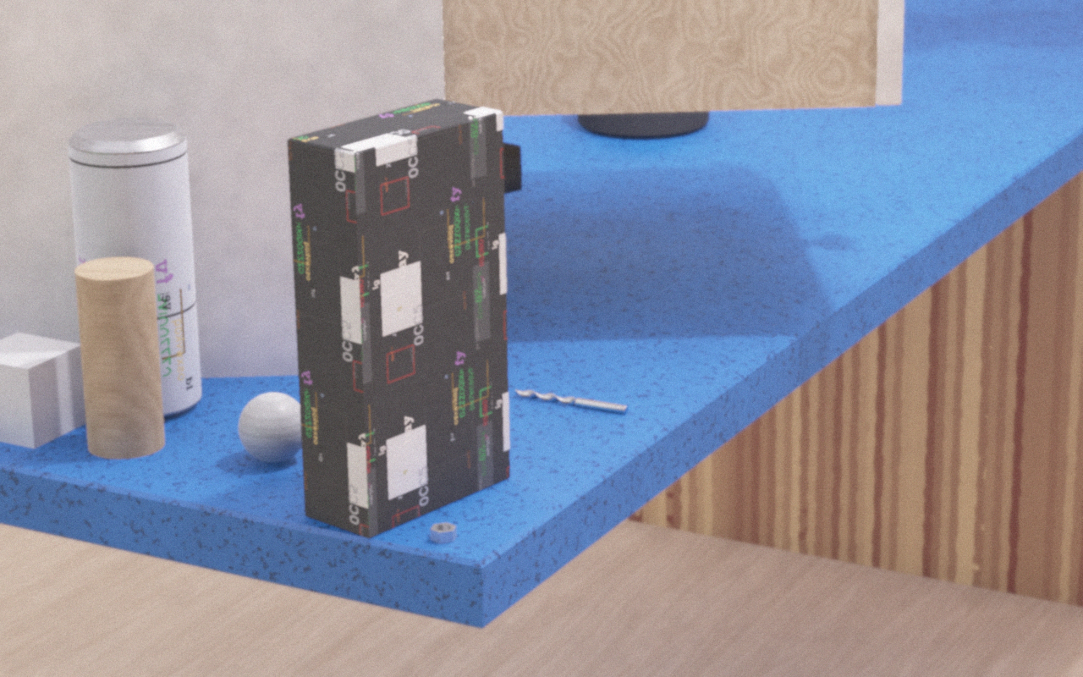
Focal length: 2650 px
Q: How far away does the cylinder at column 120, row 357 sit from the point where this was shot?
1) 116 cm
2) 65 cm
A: 1
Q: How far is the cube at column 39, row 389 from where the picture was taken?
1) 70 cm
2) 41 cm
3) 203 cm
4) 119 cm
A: 4
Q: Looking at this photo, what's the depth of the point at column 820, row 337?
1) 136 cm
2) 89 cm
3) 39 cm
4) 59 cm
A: 1
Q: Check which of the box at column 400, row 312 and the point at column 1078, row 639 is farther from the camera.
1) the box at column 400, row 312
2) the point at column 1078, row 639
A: 2
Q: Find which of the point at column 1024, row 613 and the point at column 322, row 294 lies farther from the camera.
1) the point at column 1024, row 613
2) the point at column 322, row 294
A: 1
